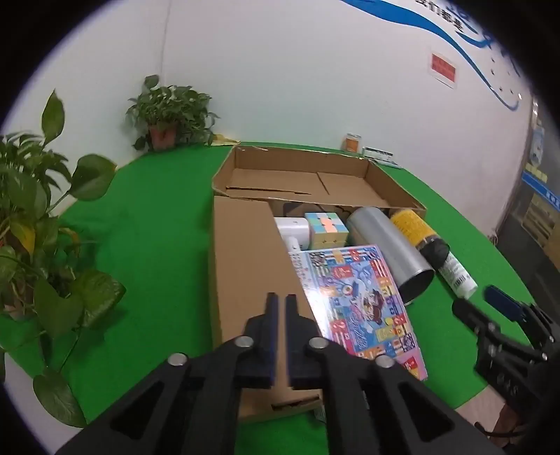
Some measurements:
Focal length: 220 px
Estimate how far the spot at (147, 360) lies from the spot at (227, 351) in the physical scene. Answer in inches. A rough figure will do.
~7 in.
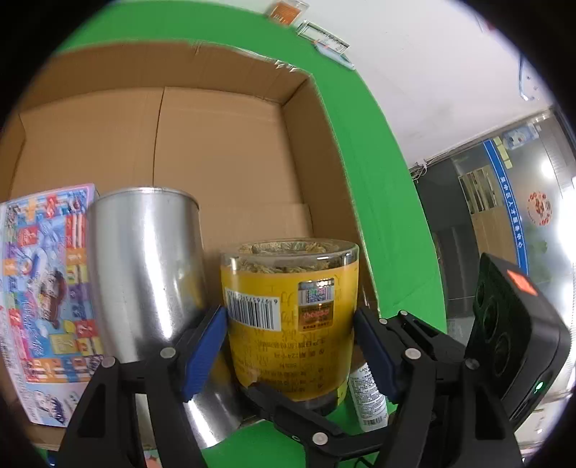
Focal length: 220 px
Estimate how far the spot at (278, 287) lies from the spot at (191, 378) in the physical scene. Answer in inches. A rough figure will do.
~2 in.
